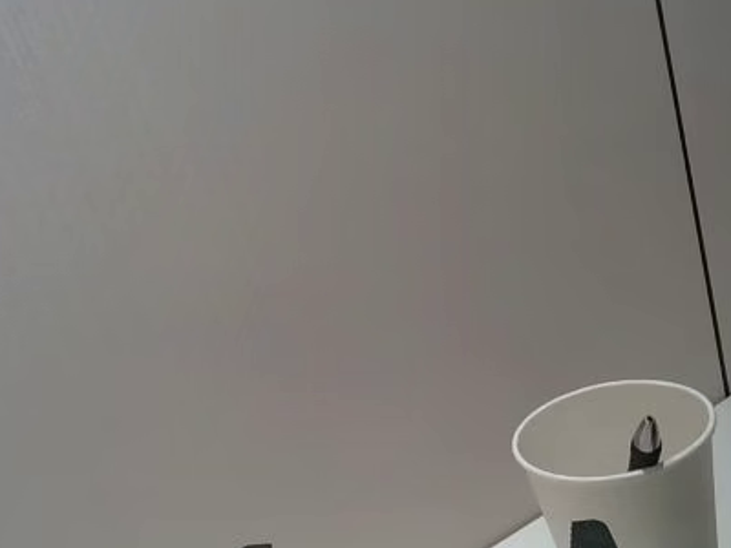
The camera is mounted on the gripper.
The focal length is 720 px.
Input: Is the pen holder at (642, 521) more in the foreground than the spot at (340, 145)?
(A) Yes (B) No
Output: A
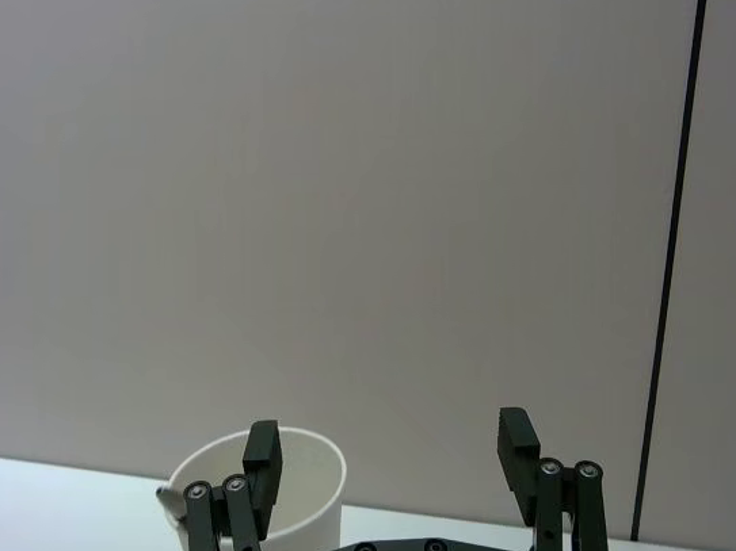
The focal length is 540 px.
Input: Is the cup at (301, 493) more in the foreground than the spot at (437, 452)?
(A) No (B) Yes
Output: B
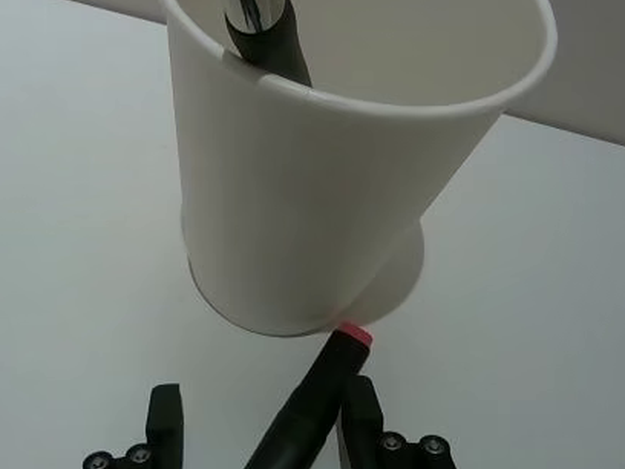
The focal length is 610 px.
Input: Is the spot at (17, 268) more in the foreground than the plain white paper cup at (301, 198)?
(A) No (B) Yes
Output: A
